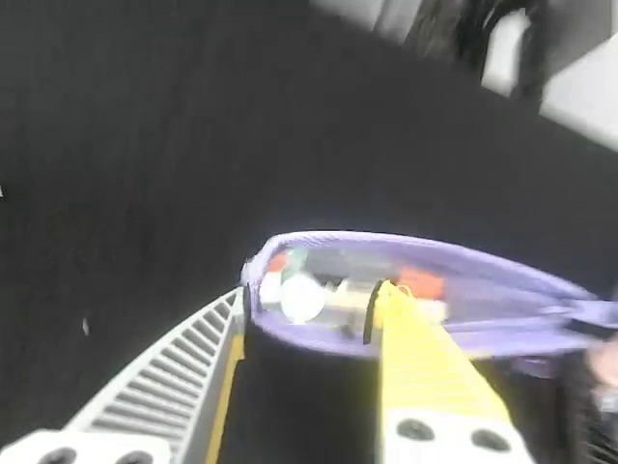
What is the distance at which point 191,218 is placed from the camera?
1.114 feet

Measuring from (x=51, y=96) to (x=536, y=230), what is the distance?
16.88 inches

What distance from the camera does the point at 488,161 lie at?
0.415 meters

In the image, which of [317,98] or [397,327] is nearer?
[397,327]

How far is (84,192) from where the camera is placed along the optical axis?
32.5 centimetres

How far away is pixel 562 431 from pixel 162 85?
17.50 inches

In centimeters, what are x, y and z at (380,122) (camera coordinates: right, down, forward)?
(7.5, -9.3, 39.7)

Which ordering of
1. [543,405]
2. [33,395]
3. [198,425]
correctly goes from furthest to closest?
[543,405]
[33,395]
[198,425]

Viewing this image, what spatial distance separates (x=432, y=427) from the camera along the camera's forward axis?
75 mm

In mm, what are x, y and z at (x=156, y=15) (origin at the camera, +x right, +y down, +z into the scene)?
(-117, -174, 366)

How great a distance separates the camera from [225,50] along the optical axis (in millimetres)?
375

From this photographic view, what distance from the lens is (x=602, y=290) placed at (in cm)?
41.6

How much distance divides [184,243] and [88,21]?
194 millimetres

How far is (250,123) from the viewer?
14.47 inches

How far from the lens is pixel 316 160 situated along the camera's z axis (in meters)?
0.374

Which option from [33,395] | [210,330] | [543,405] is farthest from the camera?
[543,405]

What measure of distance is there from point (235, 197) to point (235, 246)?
1.57 inches

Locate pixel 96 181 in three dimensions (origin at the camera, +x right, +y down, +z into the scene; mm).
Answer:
(-151, -33, 329)

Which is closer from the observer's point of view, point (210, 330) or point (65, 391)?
point (210, 330)

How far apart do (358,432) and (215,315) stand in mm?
265

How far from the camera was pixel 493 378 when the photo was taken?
37.4cm

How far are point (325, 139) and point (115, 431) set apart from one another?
33.0 cm

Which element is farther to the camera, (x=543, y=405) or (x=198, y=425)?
(x=543, y=405)
